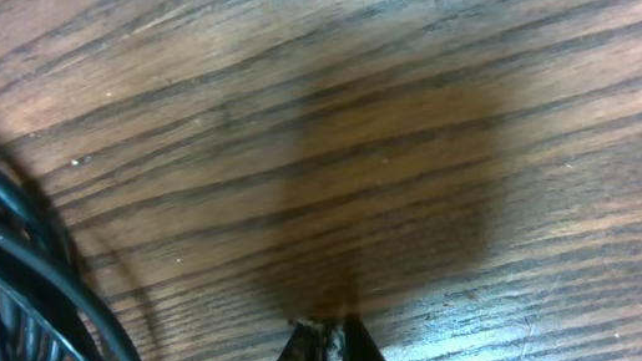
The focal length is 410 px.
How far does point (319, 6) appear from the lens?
0.256 feet

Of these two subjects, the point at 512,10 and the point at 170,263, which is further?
the point at 170,263

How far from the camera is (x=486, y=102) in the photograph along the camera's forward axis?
79 millimetres

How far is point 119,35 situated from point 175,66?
1.3 cm

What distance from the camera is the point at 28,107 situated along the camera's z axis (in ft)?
0.295

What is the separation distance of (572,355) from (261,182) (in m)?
0.083

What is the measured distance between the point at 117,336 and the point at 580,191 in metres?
0.107

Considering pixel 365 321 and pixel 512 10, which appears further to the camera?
pixel 365 321

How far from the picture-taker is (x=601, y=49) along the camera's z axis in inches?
2.91

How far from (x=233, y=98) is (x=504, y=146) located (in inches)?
2.21

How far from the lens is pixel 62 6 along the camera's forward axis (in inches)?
3.30

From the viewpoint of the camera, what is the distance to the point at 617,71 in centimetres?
7.5

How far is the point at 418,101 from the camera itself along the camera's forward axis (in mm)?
80

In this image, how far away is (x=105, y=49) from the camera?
0.278 ft

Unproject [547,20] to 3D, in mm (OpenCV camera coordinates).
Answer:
(42, -30, 74)

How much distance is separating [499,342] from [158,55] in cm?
9.8

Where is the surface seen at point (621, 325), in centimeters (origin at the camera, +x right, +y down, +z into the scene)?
(6.8, 3.3, 8.7)

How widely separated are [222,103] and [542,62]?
2.51 inches

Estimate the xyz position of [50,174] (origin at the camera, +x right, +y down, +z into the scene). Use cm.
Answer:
(-6.1, -0.1, 9.4)

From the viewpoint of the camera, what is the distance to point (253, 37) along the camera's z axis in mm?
81
